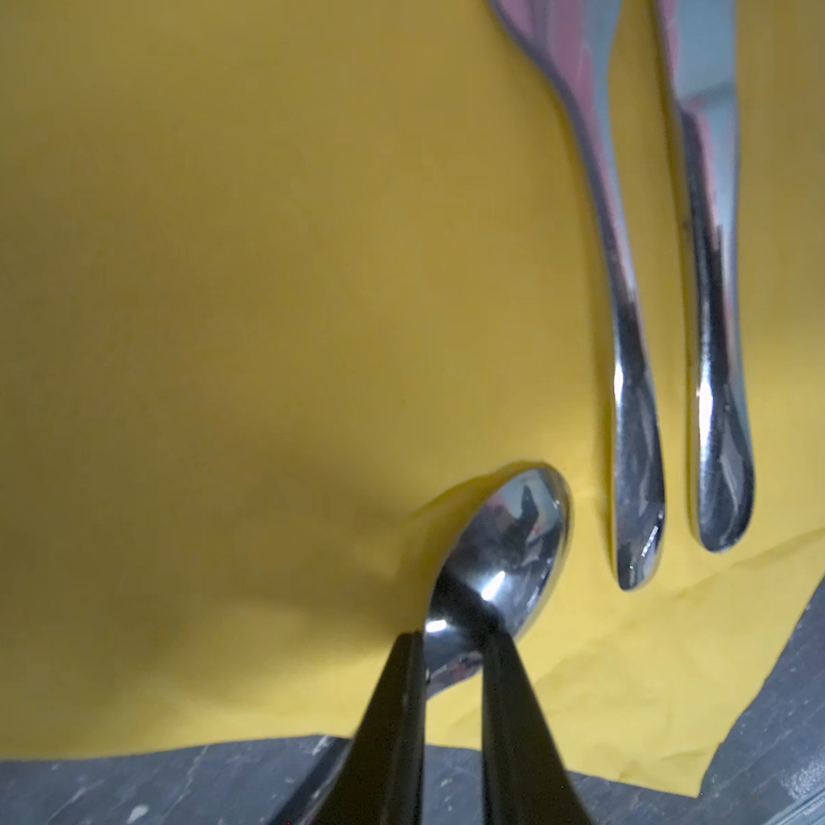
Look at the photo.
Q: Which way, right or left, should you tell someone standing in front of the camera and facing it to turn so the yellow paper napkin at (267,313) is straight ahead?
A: right
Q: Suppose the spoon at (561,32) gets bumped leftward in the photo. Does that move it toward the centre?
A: yes
